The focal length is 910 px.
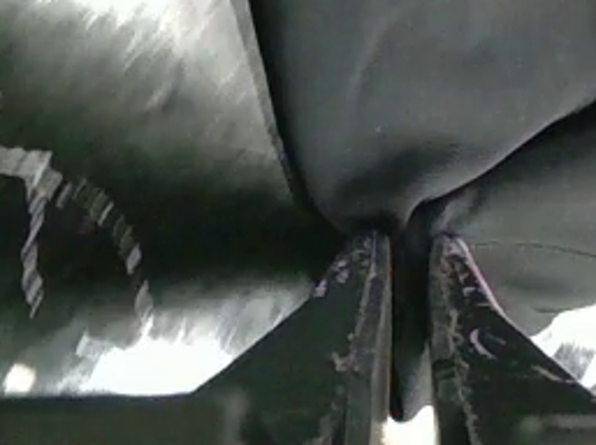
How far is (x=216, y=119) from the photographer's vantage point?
128 mm

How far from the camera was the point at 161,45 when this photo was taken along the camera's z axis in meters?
0.12

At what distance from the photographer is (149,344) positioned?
13.8 centimetres

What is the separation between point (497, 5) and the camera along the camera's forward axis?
5.37 inches

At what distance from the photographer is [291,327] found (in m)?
0.10

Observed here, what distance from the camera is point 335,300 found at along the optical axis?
0.368ft

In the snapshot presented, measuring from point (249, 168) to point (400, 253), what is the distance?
0.098ft

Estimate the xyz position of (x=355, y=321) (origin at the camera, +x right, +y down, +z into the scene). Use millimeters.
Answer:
(7, 11, 108)

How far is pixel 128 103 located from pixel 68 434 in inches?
3.35

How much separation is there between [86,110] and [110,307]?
0.03 metres

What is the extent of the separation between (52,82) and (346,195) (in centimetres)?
4.8

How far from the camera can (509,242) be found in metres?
0.15

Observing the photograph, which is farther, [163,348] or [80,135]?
[163,348]

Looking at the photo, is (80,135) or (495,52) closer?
(80,135)

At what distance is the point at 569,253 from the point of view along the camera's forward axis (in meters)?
0.16

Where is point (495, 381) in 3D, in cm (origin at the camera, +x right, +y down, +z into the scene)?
(1.9, 1.5, 8.8)

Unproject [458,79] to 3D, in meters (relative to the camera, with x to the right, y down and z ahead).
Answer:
(0.025, -0.022, 0.139)

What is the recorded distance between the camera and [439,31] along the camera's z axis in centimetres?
13.4

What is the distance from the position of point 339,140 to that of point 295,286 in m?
0.03

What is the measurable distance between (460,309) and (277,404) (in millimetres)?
34
